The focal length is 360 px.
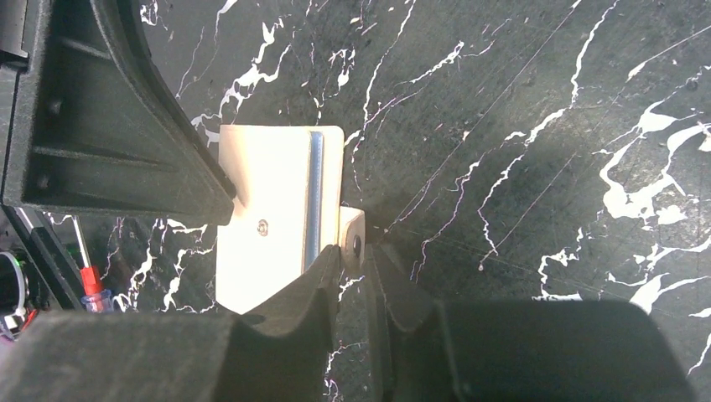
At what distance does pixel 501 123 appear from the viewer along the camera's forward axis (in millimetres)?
151

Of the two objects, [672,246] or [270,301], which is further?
[672,246]

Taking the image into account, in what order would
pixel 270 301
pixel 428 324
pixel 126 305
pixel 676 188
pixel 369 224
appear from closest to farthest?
pixel 428 324 → pixel 270 301 → pixel 676 188 → pixel 369 224 → pixel 126 305

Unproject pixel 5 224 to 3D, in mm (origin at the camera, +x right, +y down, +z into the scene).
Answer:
(-374, 21, 383)

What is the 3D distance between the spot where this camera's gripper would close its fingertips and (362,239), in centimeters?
3.7

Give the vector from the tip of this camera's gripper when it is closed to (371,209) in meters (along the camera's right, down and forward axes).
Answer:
(0.015, -0.015, 0.034)

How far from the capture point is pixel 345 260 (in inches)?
6.88

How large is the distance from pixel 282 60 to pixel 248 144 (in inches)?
2.12

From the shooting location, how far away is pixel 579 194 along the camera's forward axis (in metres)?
0.141

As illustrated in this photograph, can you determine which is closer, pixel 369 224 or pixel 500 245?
pixel 500 245

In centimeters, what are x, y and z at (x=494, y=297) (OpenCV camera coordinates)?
(6.1, 4.1, 15.9)

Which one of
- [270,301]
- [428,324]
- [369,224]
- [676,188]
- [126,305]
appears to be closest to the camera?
[428,324]

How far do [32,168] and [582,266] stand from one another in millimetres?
209

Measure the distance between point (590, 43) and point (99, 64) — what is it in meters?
0.182

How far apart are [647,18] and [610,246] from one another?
83mm

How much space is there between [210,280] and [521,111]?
0.212m

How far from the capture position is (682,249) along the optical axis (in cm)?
12.8

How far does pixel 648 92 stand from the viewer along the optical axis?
12.8 centimetres

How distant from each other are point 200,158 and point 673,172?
186 millimetres

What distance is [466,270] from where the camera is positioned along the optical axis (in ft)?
0.537

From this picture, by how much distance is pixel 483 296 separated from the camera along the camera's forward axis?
0.526 feet

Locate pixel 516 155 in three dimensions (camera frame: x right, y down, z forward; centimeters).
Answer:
(6.7, -2.1, 15.0)

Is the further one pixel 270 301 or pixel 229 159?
pixel 229 159

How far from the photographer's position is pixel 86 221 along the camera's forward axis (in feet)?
1.028

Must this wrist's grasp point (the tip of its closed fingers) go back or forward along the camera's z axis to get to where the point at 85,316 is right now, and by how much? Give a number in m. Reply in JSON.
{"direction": "back", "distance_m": 0.116}

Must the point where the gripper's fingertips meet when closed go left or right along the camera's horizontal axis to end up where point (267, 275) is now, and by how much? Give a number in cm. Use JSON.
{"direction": "left", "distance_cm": 3.9}

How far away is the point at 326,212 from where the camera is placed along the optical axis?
0.603 feet
